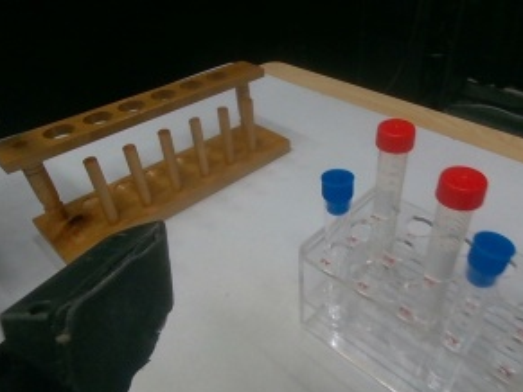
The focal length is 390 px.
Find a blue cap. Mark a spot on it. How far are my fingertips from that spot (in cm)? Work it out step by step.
Where the fingertips would meet: at (346, 238), depth ≈ 11.2 cm
Blue cap: at (336, 177), depth ≈ 19.1 cm
Ahead = object depth - fingertip depth = 19.1 - 11.2 = 7.9 cm
Right of the fingertips ≈ 0.2 cm
Down from the fingertips ≈ -2.5 cm
Distance = √(ahead² + right² + down²) = √(7.9² + 0.2² + (-2.5)²) = 8.3 cm
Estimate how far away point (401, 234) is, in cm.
22.8
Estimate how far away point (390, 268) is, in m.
0.208
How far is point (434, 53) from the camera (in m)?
1.614
